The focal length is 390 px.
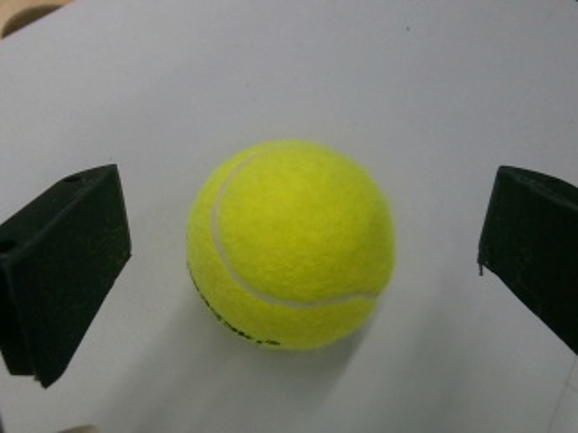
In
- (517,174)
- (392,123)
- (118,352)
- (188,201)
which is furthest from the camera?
(392,123)

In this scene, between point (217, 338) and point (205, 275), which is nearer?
point (205, 275)

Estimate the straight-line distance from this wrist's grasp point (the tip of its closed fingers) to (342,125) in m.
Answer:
0.103

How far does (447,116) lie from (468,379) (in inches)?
5.20

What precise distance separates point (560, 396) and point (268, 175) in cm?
14.3

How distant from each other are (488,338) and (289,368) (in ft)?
0.266

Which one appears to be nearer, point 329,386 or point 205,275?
point 205,275

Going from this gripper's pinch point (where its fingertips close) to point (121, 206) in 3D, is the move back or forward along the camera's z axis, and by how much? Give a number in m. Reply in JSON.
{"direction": "back", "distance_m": 0.018}

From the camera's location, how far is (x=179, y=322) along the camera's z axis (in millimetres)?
144

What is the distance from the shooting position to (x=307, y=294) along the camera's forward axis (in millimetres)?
99

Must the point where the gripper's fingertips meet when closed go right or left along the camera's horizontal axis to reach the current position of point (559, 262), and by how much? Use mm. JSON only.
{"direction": "right", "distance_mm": 48}

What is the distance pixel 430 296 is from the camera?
0.162 meters

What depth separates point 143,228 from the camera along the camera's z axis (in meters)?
0.159

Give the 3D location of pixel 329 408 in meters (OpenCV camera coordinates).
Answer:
(0.014, 0.068, 0.138)

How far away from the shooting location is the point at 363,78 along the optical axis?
8.50 inches

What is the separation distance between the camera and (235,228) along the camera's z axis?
0.101 metres

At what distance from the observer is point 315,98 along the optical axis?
0.671 feet

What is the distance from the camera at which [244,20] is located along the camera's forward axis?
0.740 feet

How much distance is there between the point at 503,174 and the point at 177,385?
0.119 metres

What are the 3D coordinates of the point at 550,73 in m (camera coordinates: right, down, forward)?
(0.156, -0.086, 0.237)

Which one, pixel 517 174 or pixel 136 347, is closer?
pixel 517 174

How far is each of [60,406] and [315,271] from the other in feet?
0.329

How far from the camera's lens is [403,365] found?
148mm

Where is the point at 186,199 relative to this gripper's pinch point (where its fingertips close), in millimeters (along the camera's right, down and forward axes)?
(-46, -3, 60)

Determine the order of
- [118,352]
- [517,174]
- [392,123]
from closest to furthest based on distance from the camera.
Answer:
[517,174] < [118,352] < [392,123]

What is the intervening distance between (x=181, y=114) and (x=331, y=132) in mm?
74

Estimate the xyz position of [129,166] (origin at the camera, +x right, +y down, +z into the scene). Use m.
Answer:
(-0.071, -0.022, 0.172)
